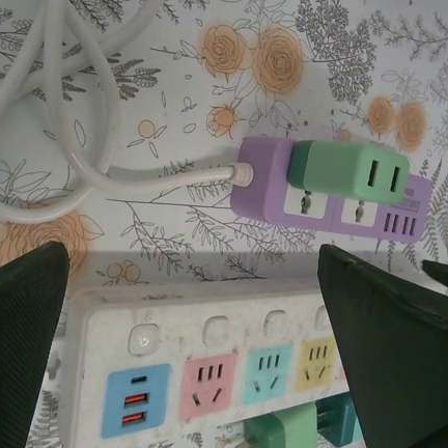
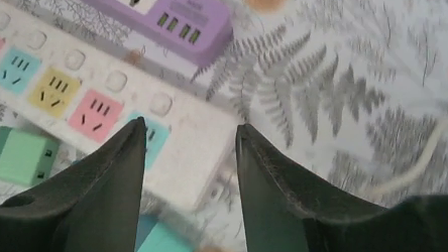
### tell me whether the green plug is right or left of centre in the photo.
left

